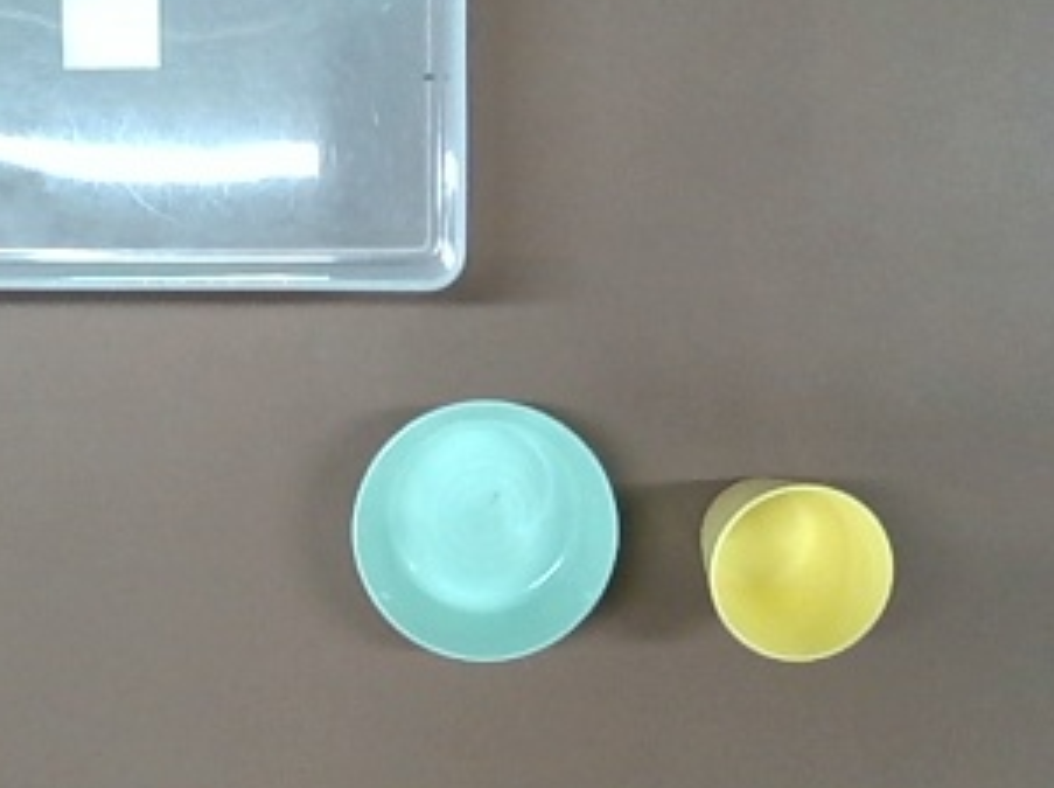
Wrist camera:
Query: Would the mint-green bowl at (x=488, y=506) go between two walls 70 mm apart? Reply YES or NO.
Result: NO
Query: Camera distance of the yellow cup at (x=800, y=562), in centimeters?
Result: Approximately 61.8 cm.
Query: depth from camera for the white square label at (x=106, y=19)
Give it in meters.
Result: 0.622 m or so.
